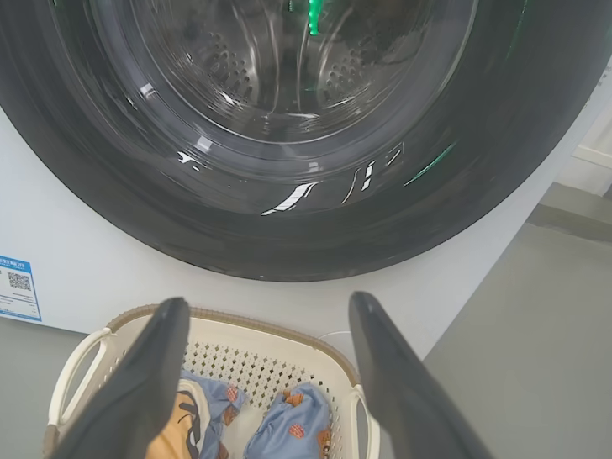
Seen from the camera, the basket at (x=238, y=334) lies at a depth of 49.8 cm.
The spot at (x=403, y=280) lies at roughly 48.8 cm from the camera.
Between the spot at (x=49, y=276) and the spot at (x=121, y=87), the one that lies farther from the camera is the spot at (x=49, y=276).
